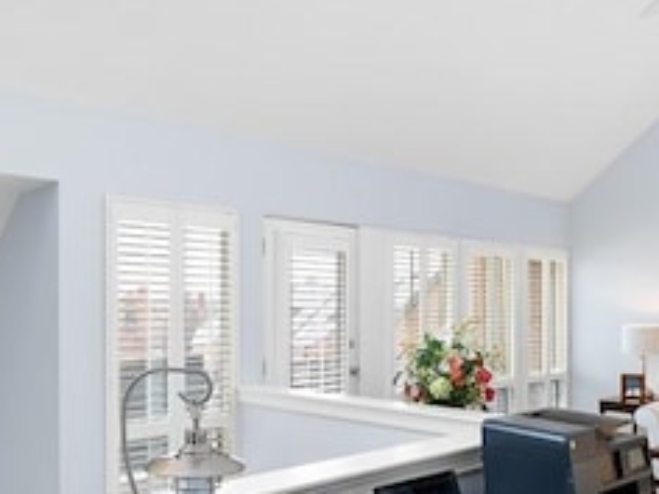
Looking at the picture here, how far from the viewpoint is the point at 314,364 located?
4.80 metres

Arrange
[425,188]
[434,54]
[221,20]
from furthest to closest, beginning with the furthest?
[425,188] → [434,54] → [221,20]

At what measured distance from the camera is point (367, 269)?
515 centimetres

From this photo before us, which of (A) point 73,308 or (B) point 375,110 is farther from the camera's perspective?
(B) point 375,110

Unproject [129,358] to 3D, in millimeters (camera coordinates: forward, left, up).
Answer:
(3864, 1026, -589)

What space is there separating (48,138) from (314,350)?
6.70ft

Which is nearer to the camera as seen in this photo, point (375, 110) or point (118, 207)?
point (118, 207)

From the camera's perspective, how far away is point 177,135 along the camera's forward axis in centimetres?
421

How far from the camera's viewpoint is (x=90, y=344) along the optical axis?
12.3 ft

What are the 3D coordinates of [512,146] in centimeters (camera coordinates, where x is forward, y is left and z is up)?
(587, -143, 76)

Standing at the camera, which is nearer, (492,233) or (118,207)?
(118,207)

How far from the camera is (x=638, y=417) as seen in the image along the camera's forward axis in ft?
17.7

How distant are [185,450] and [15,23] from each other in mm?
2424

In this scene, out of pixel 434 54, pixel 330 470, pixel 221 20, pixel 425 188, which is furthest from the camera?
pixel 425 188

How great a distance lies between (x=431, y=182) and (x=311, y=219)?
131 centimetres

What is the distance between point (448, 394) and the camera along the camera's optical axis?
4.20 meters

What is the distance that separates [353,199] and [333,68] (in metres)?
1.09

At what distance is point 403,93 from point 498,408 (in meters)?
2.86

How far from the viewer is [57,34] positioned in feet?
11.2

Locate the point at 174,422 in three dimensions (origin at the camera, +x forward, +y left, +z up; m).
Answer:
(4.05, 0.84, -0.97)

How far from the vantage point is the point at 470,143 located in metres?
5.58

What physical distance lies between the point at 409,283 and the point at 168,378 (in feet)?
6.95

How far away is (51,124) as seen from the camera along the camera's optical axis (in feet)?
12.3
